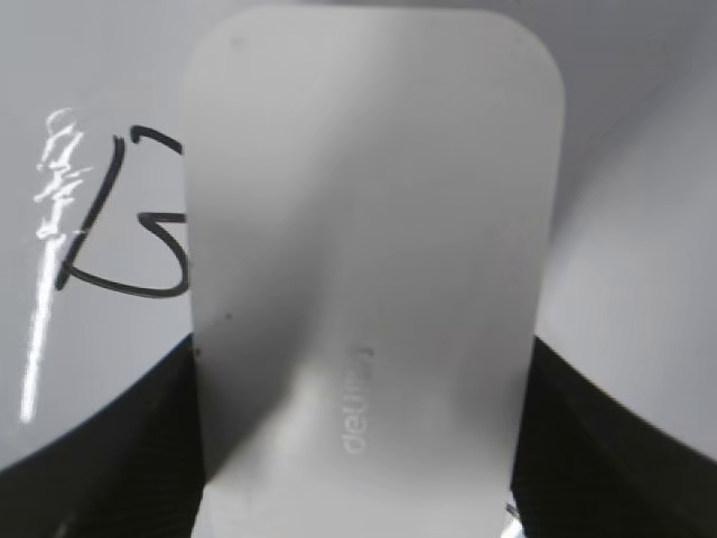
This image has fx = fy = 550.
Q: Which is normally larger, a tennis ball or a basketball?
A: A basketball is normally larger than a tennis ball.
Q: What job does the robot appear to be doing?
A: Wiping marks off a whiteboard
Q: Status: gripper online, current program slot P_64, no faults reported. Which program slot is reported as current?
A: The current program slot is P_64.
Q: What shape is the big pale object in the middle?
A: A rectangle with rounded corners
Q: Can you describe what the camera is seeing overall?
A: A pale, rounded block is held between two dark gripper fingers in front of a shiny, light grey surface. Part of a black hand-drawn mark shows on the left, next to a bright, wavy reflection.
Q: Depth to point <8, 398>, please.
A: 21.7 cm
